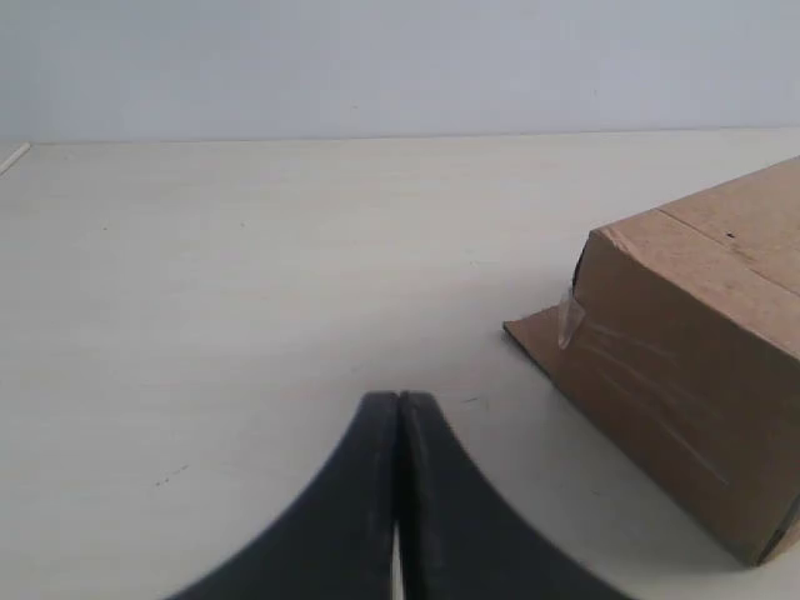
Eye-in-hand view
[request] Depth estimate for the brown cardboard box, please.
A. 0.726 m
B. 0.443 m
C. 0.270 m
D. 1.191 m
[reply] C
